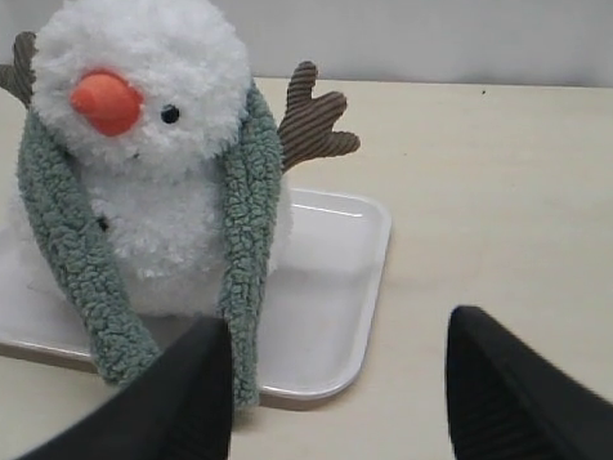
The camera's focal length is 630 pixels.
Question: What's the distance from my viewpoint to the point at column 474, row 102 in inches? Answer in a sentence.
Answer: The depth of the point at column 474, row 102 is 25.9in.

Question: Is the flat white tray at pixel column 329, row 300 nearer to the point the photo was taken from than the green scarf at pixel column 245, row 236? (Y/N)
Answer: N.

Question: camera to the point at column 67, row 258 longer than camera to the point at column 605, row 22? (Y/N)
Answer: N.

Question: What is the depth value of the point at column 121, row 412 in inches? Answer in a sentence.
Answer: The depth of the point at column 121, row 412 is 3.3in.

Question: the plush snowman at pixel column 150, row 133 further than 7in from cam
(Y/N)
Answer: Y.

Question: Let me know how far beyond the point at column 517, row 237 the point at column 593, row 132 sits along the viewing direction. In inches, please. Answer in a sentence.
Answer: From the viewpoint, the point at column 593, row 132 is farther than the point at column 517, row 237 by approximately 5.7in.

